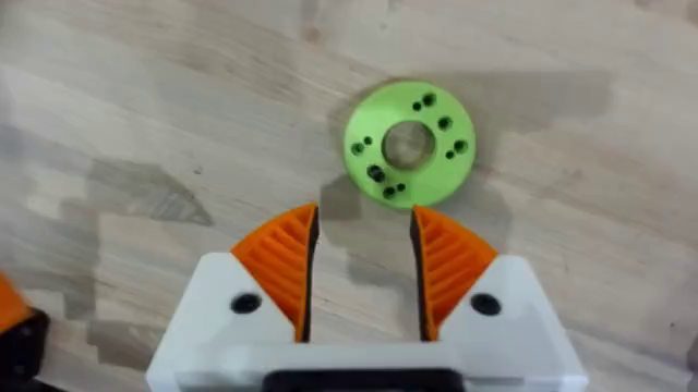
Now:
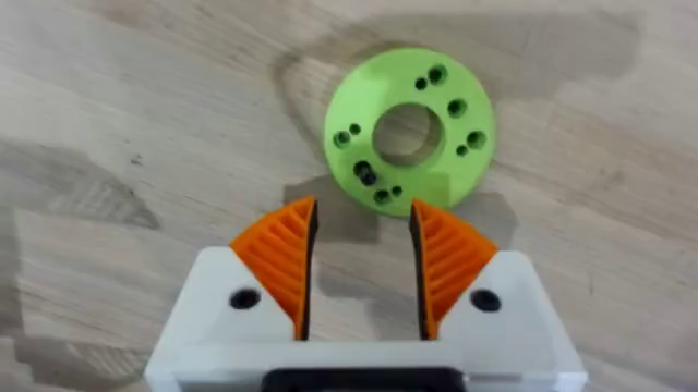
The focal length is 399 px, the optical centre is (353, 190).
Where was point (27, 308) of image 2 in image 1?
[101, 296]
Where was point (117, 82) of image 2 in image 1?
[187, 111]
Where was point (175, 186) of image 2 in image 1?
[227, 191]
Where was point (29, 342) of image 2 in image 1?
[99, 326]
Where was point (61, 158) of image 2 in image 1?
[140, 170]
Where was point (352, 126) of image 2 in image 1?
[366, 139]
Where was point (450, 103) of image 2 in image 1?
[440, 120]
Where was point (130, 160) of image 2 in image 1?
[193, 171]
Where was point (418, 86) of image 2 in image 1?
[414, 108]
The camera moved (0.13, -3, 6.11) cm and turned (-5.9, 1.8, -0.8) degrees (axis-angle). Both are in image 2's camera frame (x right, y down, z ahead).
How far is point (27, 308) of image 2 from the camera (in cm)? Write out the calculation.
Match in image 1: (101, 296)
Lens distortion: small
Without the rotation = (101, 296) rotated by (5.9, -1.8, 0.8) degrees = (88, 251)
Shift in x = 88 − 27 = 61 px
Pixels from centre = 88 − 353 = -265 px
Depth = (focal length × move right − pixels from centre × move ahead) / shift = (399 × 0.13 − (-265) × 6.11) / 61 = (51.87 − (-1619.15)) / 61 = 1671.02 / 61 = 27.4 cm
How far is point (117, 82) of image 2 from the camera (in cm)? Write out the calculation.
Match in image 1: (187, 111)
Lens distortion: small
Without the rotation = (187, 111) rotated by (5.9, -1.8, 0.8) degrees = (169, 63)
Shift in x = 169 − 117 = 52 px
Pixels from centre = 169 − 353 = -184 px
Depth = (focal length × move right − pixels from centre × move ahead) / shift = (399 × 0.13 − (-184) × 6.11) / 52 = (51.87 − (-1124.24)) / 52 = 1176.11 / 52 = 22.6 cm
